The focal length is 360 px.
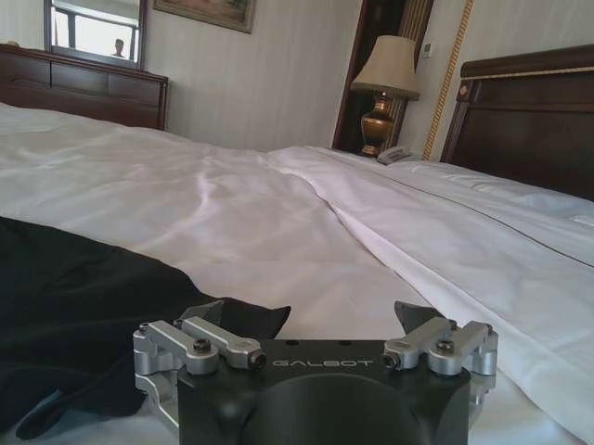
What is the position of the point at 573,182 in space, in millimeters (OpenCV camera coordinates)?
(988, -153, 1262)

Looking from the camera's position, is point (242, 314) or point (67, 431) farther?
point (242, 314)

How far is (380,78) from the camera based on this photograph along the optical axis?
2.075 meters

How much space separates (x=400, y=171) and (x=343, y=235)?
47.6 cm

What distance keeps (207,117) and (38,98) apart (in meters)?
1.230

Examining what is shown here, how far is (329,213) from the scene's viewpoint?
611 mm

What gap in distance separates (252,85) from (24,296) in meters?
3.214

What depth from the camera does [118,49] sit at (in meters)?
2.818

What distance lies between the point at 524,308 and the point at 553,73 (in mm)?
1470

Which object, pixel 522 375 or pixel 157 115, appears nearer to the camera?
pixel 522 375

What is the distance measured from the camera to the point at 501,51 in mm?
1654

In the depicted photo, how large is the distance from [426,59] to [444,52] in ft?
0.558

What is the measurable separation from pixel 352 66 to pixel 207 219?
317.9cm

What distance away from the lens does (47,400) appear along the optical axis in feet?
0.593

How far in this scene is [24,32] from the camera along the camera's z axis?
2.635 meters

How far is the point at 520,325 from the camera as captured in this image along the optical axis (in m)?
0.278

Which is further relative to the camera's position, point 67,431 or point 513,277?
point 513,277

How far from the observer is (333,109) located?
3.431m

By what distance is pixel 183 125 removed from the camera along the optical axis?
10.314ft

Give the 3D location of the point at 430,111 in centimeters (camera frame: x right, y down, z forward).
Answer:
(80.8, -67.0, 211.8)

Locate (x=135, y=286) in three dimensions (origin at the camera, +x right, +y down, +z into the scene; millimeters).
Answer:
(-122, 48, 279)

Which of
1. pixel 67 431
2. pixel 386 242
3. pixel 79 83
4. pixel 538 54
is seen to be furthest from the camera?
pixel 79 83

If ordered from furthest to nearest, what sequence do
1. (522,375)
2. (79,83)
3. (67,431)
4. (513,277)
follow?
(79,83), (513,277), (522,375), (67,431)
